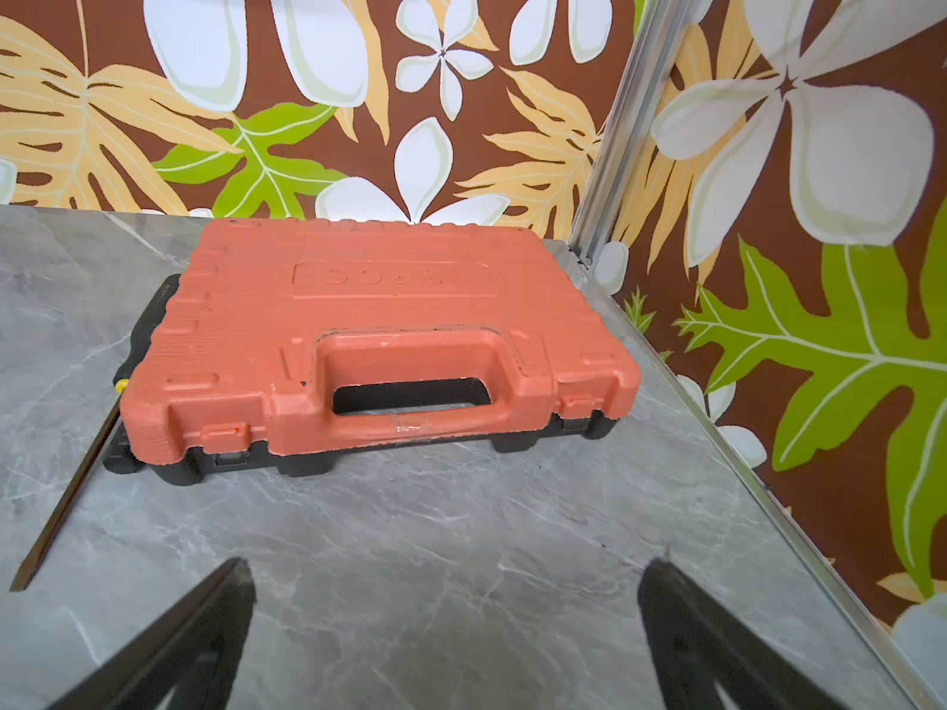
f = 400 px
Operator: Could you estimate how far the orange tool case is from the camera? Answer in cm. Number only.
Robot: 21.7
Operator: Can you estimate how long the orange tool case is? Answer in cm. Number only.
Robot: 25.8
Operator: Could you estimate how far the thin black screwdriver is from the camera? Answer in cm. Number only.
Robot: 18.6
